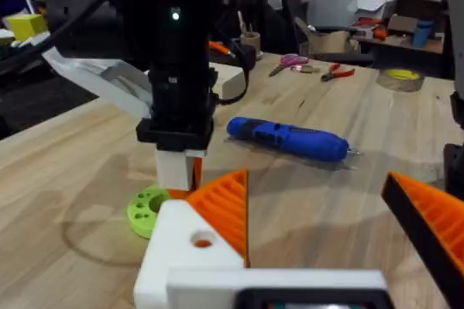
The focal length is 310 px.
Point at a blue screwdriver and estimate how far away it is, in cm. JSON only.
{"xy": [314, 144], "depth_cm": 48.4}
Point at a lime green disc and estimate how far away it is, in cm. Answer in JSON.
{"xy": [143, 206], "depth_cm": 38.5}
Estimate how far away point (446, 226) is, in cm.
15.2
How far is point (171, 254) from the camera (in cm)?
12.2
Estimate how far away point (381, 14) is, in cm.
196.5
